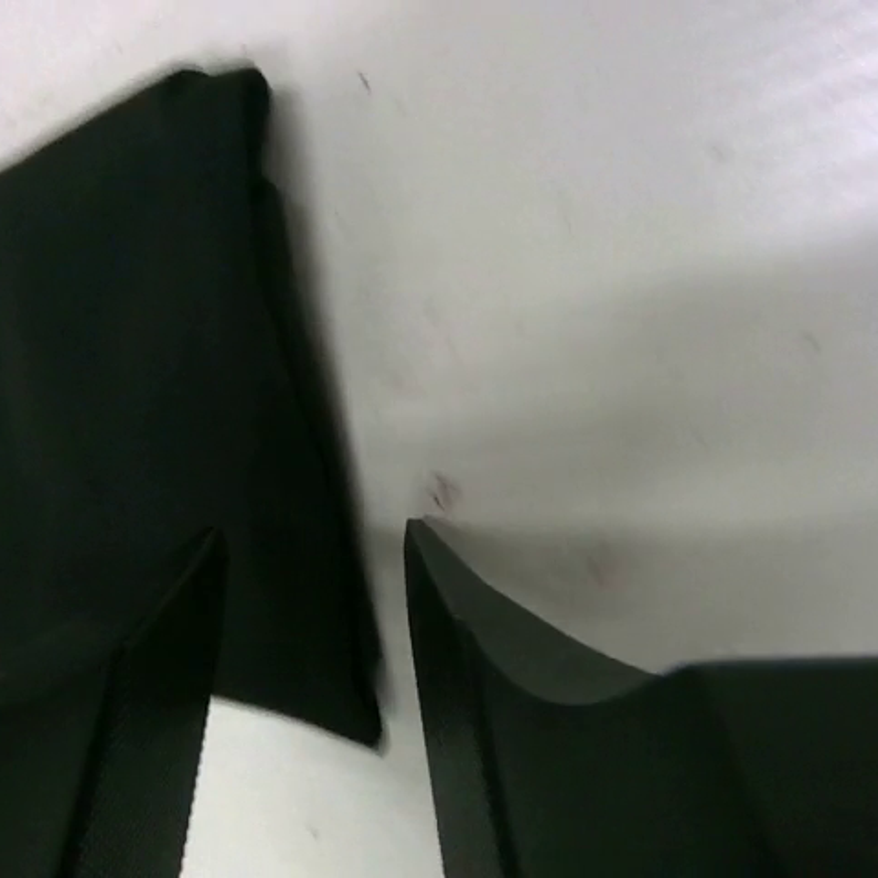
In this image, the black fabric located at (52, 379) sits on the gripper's left.
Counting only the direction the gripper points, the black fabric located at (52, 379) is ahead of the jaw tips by 6 cm.
